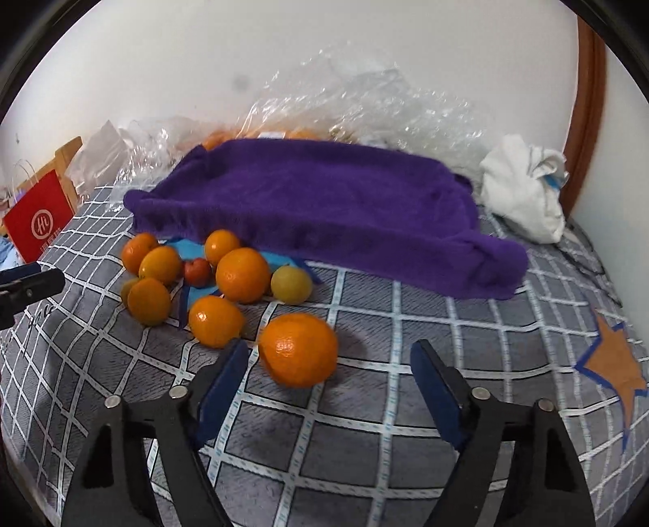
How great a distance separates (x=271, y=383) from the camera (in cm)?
12.9

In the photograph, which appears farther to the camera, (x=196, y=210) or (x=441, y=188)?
(x=441, y=188)

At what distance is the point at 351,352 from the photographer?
5.73 inches

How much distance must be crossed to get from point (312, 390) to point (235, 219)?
14.4cm

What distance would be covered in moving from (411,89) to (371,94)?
0.08 m

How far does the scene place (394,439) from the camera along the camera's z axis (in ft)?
0.35

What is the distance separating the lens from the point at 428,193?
28.0cm

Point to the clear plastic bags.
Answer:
(357, 110)

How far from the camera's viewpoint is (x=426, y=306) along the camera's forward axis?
6.72 inches

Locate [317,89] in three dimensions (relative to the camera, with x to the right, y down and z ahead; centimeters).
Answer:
(-2.0, -33.5, 35.7)

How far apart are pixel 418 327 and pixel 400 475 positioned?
9.6 cm

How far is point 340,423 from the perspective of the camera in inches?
4.52

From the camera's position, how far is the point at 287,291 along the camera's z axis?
15.9cm

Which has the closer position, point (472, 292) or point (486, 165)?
point (472, 292)

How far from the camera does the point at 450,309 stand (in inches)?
6.64

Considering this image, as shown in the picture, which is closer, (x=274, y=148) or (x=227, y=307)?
(x=227, y=307)

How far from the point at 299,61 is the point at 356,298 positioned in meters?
0.47

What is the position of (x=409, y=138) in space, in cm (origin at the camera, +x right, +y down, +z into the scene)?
(13.2, -22.3, 34.9)

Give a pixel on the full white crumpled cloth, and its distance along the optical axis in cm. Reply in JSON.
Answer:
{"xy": [523, 195], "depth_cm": 21.6}
